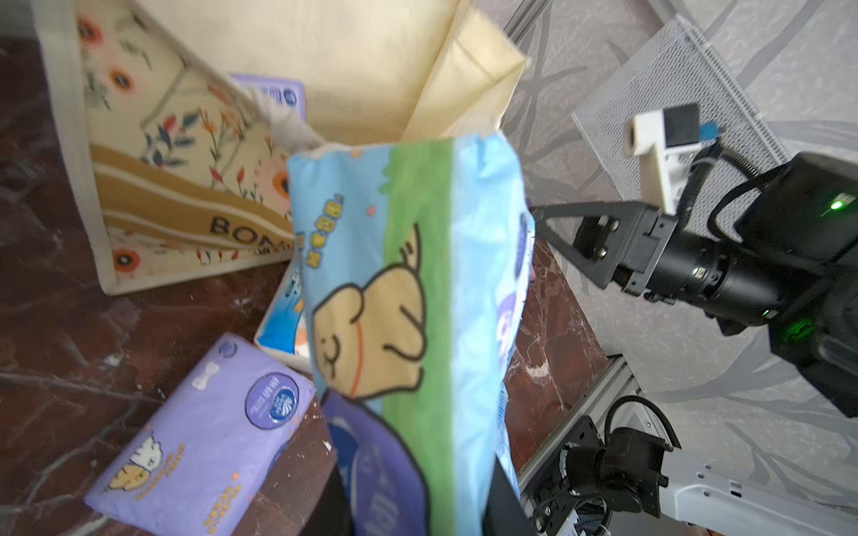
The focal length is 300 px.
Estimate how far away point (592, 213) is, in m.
0.238
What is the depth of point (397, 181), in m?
0.055
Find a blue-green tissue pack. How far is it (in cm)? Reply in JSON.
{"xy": [412, 216], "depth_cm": 5.3}
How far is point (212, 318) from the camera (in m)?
0.328
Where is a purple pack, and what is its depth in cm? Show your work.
Pixel: (180, 484)
Edge pixels: (154, 415), (262, 482)
Size in pixels = √((262 − 154)² + (482 − 415)²) = 127 px
Actual size ≈ 10.1 cm
Depth = focal length × actual size ÷ size in pixels = 300 × 10.1 ÷ 127 = 23.9 cm
